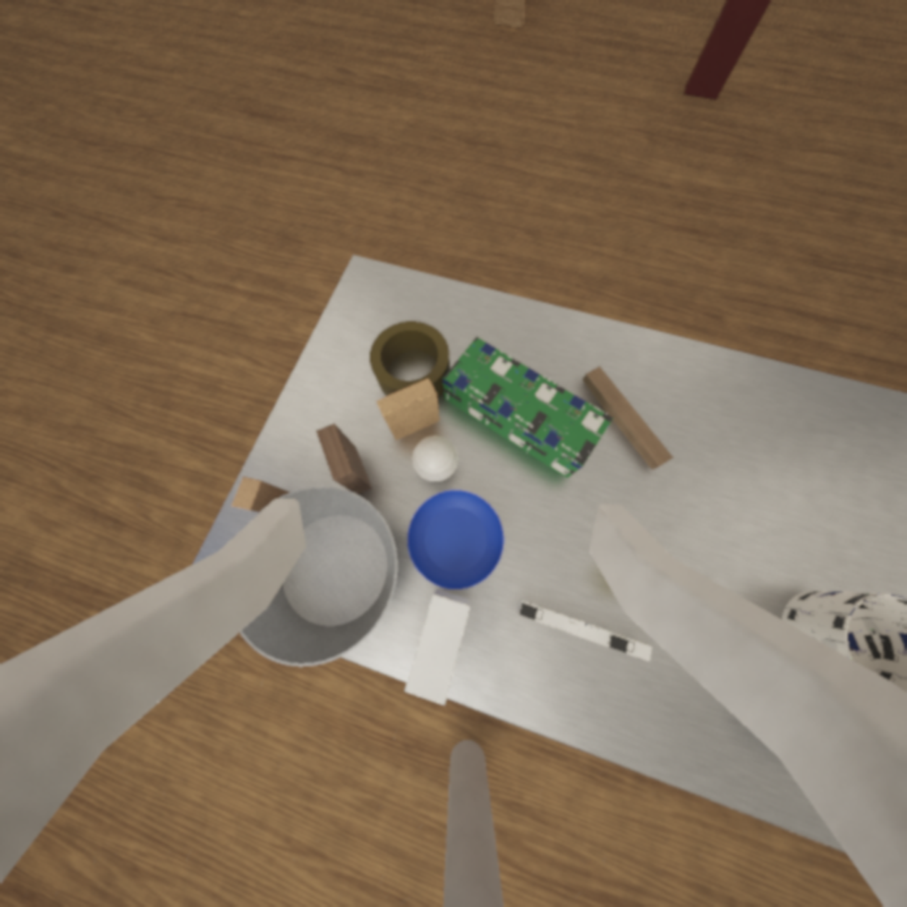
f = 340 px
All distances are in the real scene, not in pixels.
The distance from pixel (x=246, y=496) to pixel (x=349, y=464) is 115 millimeters.
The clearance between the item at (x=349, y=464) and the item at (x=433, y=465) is 61 millimeters.
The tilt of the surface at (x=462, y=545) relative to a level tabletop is 0°.
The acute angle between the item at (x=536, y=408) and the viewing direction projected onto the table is 51°.
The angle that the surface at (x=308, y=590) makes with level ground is 0°.
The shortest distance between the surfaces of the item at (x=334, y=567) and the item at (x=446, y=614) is 39 millimeters.
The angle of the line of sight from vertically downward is 17°.
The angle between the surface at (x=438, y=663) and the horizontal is 0°.
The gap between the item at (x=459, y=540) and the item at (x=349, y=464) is 69 millimeters.
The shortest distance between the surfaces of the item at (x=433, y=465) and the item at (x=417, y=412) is 27 millimeters.
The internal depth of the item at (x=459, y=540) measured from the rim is 23 millimeters.
